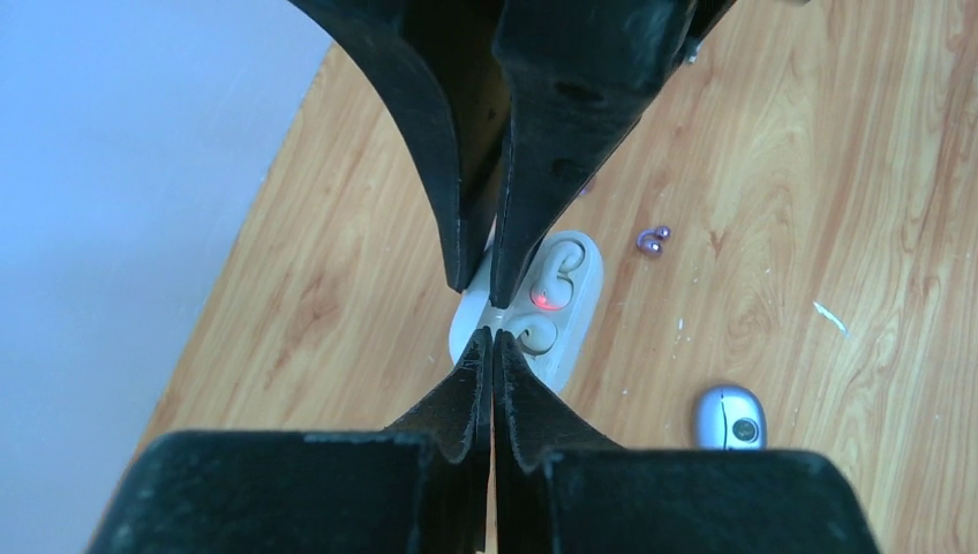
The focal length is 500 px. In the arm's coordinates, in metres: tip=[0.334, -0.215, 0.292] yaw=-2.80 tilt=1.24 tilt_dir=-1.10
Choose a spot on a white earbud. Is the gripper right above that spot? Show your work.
White earbud: pixel (551, 291)
Where the gripper would land: (615, 411)
Offset right in the picture ≈ 0.012 m, ignoring height (the point only appears left of the landing spot because of the viewpoint)
Offset up in the picture ≈ 0.021 m
Picture right, in the arm's axes = (cos(yaw), sin(yaw)) = (cos(-2.80), sin(-2.80)) = (-0.942, -0.335)
Picture up, in the arm's axes = (-sin(yaw), cos(yaw)) = (0.335, -0.942)
Move = offset right * picture right + offset up * picture up = 0.012 * (-0.942, -0.335) + 0.021 * (0.335, -0.942) = (-0.004, -0.024) m
Target = tip + move = (0.334, -0.215) + (-0.004, -0.024) = (0.330, -0.239) m
Distance to move = sqrt((-0.004)^2 + (-0.024)^2) = 0.024 m
Lined up (within 0.02 m)? 0.024 >= 0.02, so no
